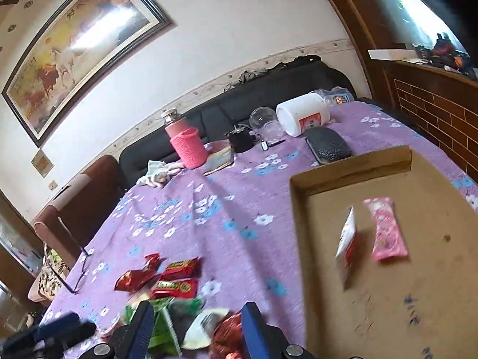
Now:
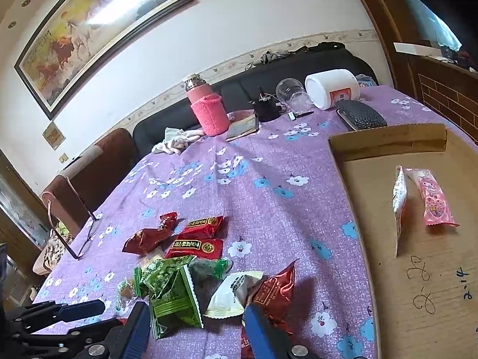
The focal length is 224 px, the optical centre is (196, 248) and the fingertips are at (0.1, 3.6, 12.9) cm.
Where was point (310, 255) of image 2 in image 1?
[265, 294]
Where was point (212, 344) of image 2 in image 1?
out of view
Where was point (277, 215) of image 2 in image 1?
[241, 258]
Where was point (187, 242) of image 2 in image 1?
[168, 283]
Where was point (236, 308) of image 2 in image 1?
[205, 341]
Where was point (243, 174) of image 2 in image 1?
[216, 214]
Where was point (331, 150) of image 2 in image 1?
[293, 190]
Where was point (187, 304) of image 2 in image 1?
[168, 337]
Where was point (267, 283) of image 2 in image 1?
[226, 322]
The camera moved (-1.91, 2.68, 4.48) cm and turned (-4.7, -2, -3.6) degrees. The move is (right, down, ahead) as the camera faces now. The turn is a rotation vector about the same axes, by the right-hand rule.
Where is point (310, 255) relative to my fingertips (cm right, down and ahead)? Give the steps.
Match in image 1: (265, 294)
Lens distortion: too large to triangulate
Depth by eye ≈ 16.0 cm
Right of the camera ≈ 9.0 cm
Down from the camera ≈ 0.5 cm
Offset = (right, down, depth) - fingertips = (9.0, 0.5, 16.0) - (0.1, 3.6, 12.9) = (8.9, -3.1, 3.1) cm
Between the fingers? no
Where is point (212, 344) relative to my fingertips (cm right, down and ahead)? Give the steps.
Match in image 1: out of view, so can't triangulate
Depth by eye ≈ 16.8 cm
Right of the camera ≈ 1.3 cm
Down from the camera ≈ 7.7 cm
Offset = (right, down, depth) - fingertips = (1.3, 7.7, 16.8) - (0.1, 3.6, 12.9) = (1.2, 4.1, 3.9) cm
Between the fingers? no
